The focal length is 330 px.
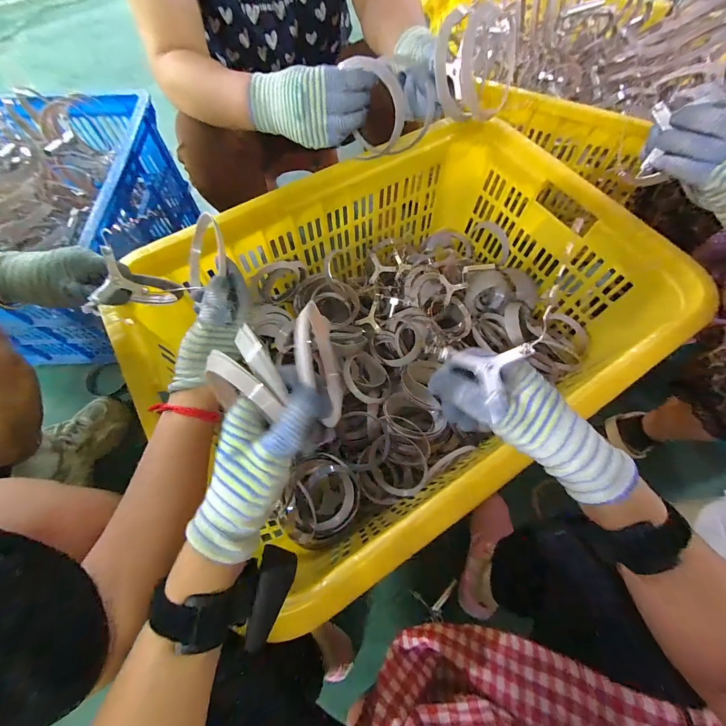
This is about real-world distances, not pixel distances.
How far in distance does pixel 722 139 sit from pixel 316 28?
2.271 feet

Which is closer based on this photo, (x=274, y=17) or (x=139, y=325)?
(x=139, y=325)

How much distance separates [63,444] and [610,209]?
1.160 metres

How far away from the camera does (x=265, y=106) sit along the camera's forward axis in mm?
458

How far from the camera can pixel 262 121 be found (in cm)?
47.3

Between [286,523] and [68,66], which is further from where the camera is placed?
[68,66]

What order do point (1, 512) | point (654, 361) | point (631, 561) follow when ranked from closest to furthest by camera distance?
point (631, 561) → point (1, 512) → point (654, 361)

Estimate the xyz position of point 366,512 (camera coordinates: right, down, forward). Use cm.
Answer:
(0.6, 31.6, 69.4)

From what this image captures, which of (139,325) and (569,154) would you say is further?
(569,154)

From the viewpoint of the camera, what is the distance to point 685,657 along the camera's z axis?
10.42 inches

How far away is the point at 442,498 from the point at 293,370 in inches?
10.60

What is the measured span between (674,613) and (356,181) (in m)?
0.730

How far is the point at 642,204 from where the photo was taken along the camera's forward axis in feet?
2.145

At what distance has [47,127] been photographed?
0.647 metres

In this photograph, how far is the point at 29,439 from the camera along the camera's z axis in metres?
0.555

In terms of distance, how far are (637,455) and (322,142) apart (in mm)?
881

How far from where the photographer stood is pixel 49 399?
84.2cm

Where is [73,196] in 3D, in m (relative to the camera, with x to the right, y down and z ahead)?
(-0.583, -0.334, 0.653)

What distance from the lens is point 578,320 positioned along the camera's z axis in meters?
0.726

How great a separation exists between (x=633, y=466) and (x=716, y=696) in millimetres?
183

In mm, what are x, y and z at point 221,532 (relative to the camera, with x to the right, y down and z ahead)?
(-99, 118, 228)

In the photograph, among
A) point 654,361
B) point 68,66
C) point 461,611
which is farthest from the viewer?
point 68,66

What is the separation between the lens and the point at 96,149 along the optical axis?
675 millimetres
